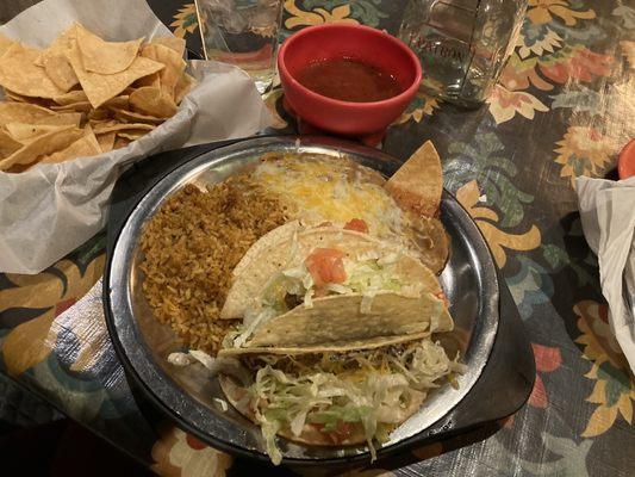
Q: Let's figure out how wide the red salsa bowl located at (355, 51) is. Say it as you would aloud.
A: Eleven centimetres.
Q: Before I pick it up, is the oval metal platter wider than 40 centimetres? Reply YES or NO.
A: NO.
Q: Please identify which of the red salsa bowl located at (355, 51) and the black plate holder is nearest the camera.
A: The black plate holder.
